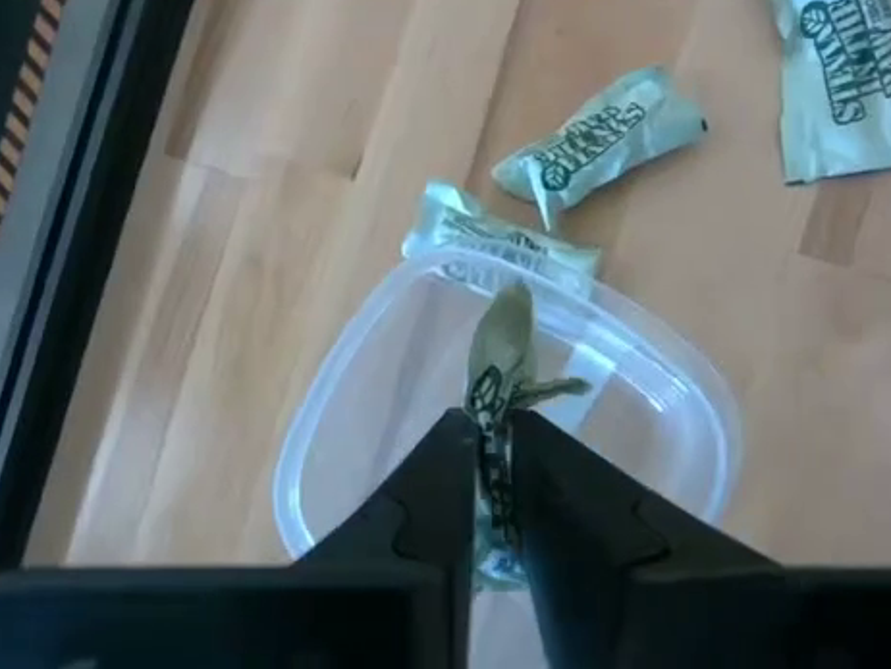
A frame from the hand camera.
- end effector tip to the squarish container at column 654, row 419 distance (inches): 2.9
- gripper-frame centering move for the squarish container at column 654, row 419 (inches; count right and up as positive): +1.9, -0.9
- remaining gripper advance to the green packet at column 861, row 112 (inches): 2.4
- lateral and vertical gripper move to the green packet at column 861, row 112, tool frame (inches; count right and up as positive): +3.6, +2.1
